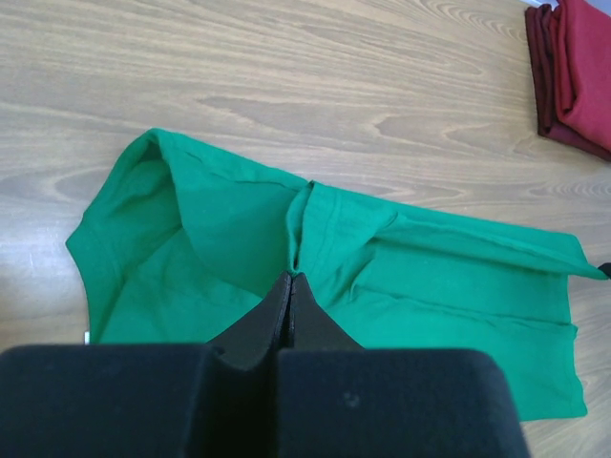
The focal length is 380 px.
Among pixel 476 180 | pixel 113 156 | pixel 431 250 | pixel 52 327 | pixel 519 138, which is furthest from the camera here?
pixel 519 138

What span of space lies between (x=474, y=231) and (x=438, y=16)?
0.28 metres

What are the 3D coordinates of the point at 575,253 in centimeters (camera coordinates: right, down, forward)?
(37.7, 2.8, 52.1)

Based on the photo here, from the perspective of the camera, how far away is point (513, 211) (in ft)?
1.65

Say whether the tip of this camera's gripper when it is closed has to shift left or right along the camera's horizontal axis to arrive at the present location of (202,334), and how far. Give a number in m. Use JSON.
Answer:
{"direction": "left", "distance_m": 0.075}

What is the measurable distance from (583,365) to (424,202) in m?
0.38

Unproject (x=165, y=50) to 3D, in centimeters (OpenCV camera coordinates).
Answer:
(-11.9, -15.3, 30.9)

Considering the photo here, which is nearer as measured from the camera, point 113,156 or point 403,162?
point 113,156

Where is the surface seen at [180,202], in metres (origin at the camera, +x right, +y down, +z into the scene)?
(-0.093, -0.023, 0.273)

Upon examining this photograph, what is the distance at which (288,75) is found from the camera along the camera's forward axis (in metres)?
0.36

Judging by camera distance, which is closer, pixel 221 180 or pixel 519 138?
pixel 221 180

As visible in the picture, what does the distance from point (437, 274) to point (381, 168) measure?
0.443 feet

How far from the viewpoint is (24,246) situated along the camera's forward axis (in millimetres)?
251

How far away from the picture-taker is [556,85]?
526 mm

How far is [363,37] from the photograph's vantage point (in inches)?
16.21

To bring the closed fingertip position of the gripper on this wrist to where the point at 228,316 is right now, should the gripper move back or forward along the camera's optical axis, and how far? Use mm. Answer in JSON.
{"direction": "forward", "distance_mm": 149}

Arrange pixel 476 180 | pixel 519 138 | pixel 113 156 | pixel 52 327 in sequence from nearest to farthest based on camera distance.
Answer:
pixel 52 327, pixel 113 156, pixel 476 180, pixel 519 138

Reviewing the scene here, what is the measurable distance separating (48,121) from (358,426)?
0.32m

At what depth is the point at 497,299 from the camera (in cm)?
46.7

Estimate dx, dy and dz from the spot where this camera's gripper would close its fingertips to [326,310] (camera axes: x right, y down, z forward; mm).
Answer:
(23, 53, 198)

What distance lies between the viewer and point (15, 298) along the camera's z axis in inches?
9.67

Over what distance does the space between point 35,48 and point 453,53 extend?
452mm

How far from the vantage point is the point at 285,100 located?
35.7 cm

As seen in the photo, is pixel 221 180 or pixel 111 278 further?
pixel 221 180

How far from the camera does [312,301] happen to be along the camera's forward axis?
111 millimetres

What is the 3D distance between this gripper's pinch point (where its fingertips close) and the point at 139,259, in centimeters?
17.3

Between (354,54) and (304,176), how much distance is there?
15.7cm
